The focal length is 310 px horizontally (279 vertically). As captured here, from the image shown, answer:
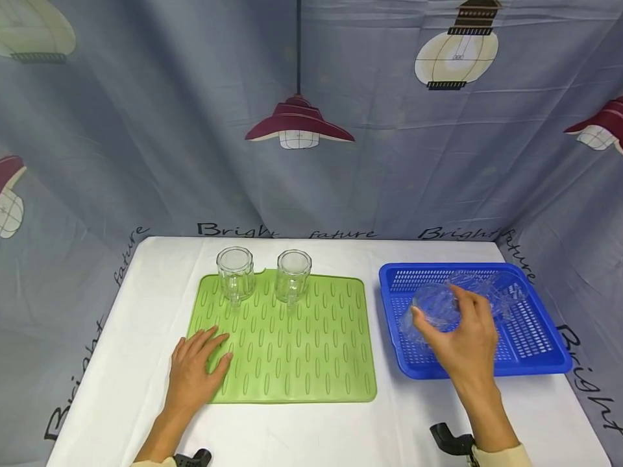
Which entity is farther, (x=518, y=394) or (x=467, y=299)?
(x=518, y=394)

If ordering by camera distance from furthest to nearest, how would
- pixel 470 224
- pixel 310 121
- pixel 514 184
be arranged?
1. pixel 470 224
2. pixel 514 184
3. pixel 310 121

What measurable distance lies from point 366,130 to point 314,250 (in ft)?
1.376

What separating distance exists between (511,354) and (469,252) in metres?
0.308

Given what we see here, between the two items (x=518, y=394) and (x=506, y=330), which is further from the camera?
(x=506, y=330)

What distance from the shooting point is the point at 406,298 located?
65.4 cm

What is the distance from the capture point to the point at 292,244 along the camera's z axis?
0.864m

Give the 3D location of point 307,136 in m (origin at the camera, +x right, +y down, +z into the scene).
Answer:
(-0.008, -0.204, 0.585)

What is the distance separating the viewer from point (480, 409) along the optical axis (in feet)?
1.321

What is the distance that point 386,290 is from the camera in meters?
0.663

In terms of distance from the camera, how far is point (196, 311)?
709 mm

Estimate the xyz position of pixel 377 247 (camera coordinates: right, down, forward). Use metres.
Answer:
(0.191, 0.046, 0.885)

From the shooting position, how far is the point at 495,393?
0.420 meters

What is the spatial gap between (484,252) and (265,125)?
2.358 ft

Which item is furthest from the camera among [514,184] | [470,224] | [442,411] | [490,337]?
[470,224]

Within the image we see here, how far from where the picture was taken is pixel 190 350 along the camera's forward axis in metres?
0.614

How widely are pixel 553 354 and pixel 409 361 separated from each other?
12.54 inches

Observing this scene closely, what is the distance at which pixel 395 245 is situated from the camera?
0.902m

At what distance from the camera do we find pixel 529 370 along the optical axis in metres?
0.639

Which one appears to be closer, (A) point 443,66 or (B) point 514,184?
(A) point 443,66

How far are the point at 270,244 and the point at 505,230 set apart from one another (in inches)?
26.56

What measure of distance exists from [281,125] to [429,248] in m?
0.589

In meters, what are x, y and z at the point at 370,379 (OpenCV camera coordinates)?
(0.123, 0.334, 0.632)
